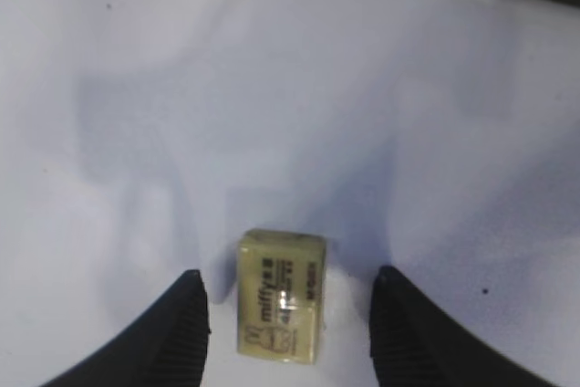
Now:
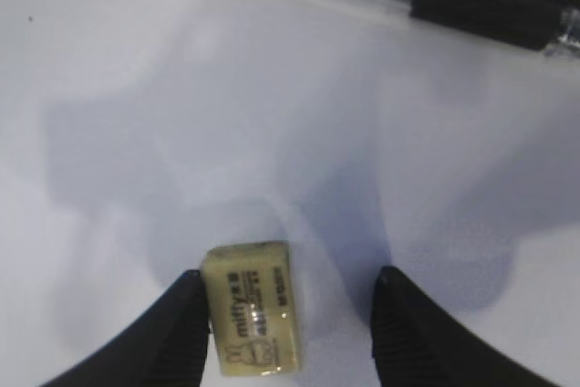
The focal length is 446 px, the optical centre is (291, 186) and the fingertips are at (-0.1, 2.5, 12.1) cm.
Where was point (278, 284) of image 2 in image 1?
[310, 278]
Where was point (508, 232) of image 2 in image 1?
out of view
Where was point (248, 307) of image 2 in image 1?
[276, 294]
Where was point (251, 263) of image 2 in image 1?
[287, 253]
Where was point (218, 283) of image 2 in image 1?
[251, 266]
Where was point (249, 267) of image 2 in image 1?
[285, 257]
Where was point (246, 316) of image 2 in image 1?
[273, 302]
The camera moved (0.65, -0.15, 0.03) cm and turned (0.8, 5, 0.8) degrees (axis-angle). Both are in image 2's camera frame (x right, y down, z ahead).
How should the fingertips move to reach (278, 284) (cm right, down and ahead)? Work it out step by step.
Same point in image 1: (310, 278)
Lens distortion: small
Corrected for the turn = (310, 278) rotated by (-0.8, -5, -0.8) degrees = (272, 285)
Shift in x = 272 - 278 = -6 px, too small to triangulate
Estimated depth ≈ 11.2 cm
Right of the camera = (x - centre x) · depth / focal length = (278 - 291) · 11.2 / 446 = -0.3 cm
Down from the camera = (y - centre y) · depth / focal length = (284 - 186) · 11.2 / 446 = 2.5 cm
From the fingertips = (right, down, depth) - fingertips = (-0.3, 2.5, 11.2) - (-0.1, 2.5, 12.1) = (-0.2, 0.0, -0.9) cm
Is that point where the fingertips would close? yes
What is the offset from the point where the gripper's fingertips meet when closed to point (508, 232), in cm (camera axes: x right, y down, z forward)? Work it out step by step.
Same point in image 1: out of view, so can't triangulate
Estimated depth ≈ 11.5 cm
Right of the camera = (x - centre x) · depth / focal length = (508 - 291) · 11.5 / 446 = 5.6 cm
Down from the camera = (y - centre y) · depth / focal length = (232 - 186) · 11.5 / 446 = 1.2 cm
From the fingertips = (right, down, depth) - fingertips = (5.6, 1.2, 11.5) - (-0.1, 2.5, 12.1) = (5.7, -1.3, -0.6) cm
Is that point where the fingertips would close? no
